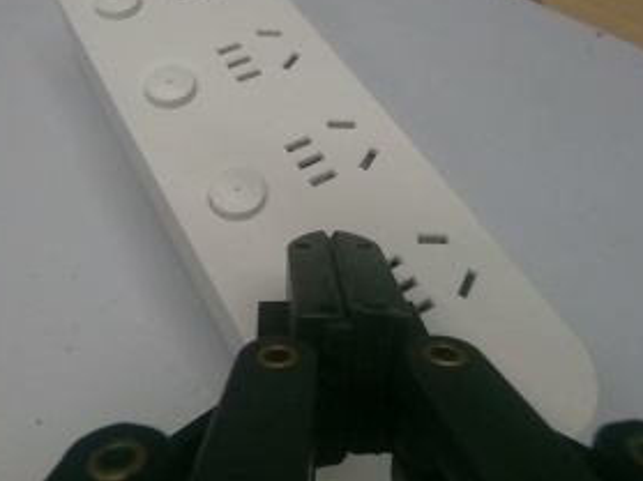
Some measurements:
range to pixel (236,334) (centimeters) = 10.7
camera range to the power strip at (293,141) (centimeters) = 13.7
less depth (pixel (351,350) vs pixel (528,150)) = pixel (351,350)
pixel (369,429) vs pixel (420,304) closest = pixel (369,429)
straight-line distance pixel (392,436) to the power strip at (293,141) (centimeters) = 8.4
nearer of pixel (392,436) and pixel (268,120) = pixel (392,436)
